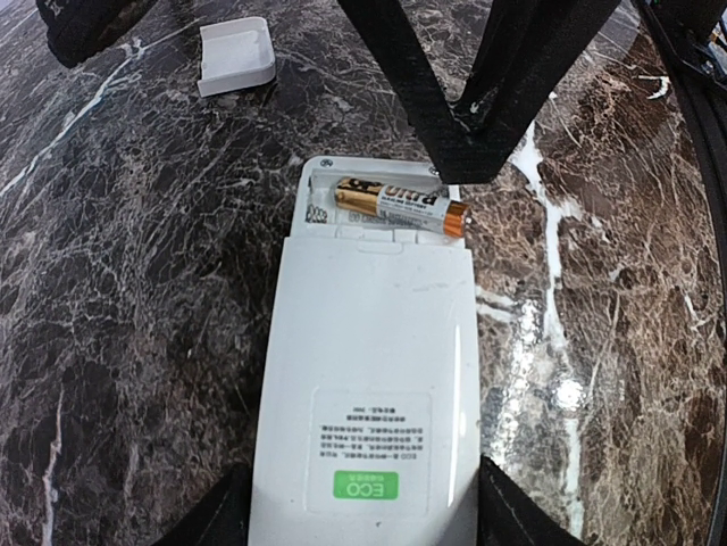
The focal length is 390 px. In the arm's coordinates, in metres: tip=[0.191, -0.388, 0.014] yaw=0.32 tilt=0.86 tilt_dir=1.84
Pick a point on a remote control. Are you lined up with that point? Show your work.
Remote control: pixel (375, 375)
Spot straight below the gripper: (363, 481)
Gap right in the picture ≈ 0.003 m
Gap up in the picture ≈ 0.026 m
Picture right, in the arm's axes = (cos(yaw), sin(yaw)) = (cos(0.32), sin(0.32)) = (0.949, 0.315)
Picture up, in the arm's axes = (-sin(yaw), cos(yaw)) = (-0.315, 0.949)
Move = gap right × picture right + gap up × picture up = 0.003 × (0.949, 0.315) + 0.026 × (-0.315, 0.949) = (-0.005, 0.026) m
New position = tip + move = (0.191, -0.388) + (-0.005, 0.026) = (0.186, -0.362) m
Distance to move = √((-0.005)² + 0.026²) = 0.026 m
Lined up (within 0.02 m)? 0.026 ≥ 0.02, so no
